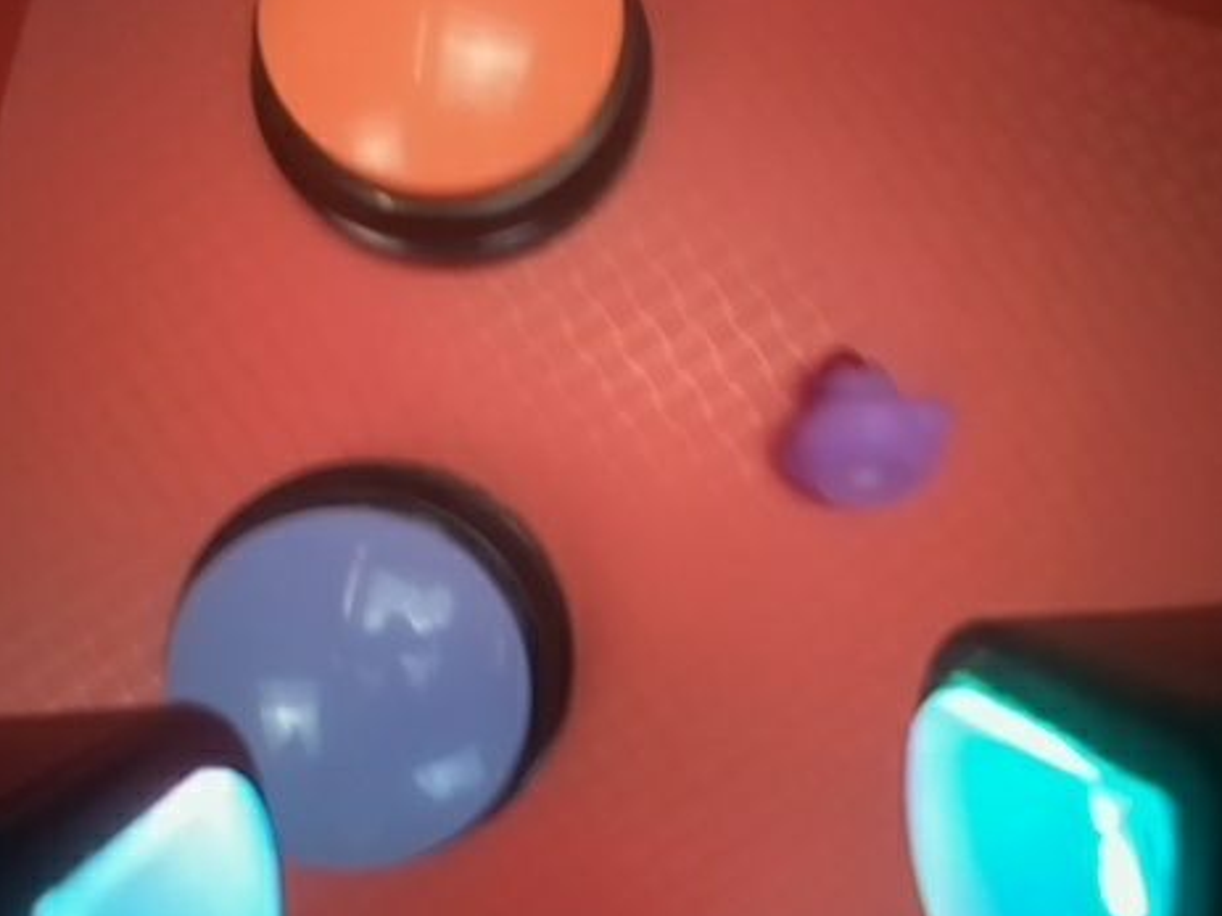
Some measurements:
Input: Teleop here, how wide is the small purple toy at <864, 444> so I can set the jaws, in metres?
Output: 0.029 m
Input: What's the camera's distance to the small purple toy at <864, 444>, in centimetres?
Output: 17.6 cm
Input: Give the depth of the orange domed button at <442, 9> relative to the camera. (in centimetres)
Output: 16.2 cm
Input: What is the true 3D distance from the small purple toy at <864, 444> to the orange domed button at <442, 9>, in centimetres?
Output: 11.8 cm
